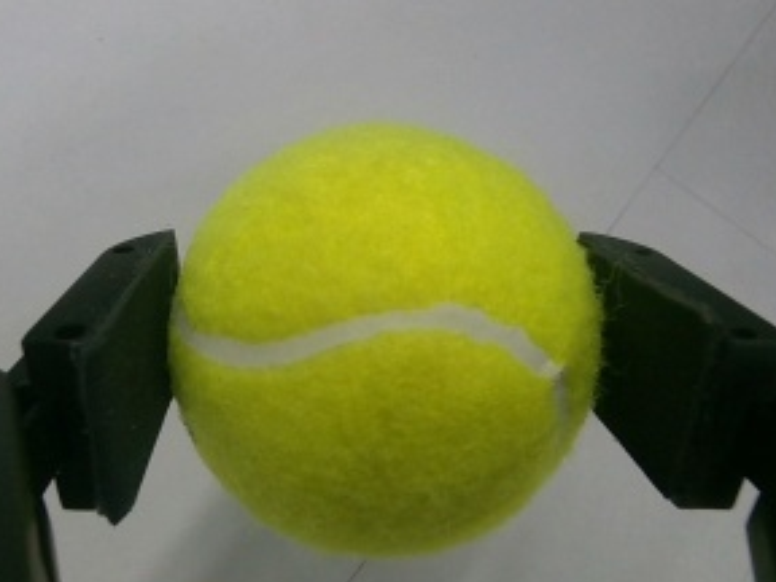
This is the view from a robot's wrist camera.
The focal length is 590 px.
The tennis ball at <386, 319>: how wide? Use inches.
About 2.7 in, judging by the image.
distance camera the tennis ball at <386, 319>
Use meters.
The depth is 0.079 m.
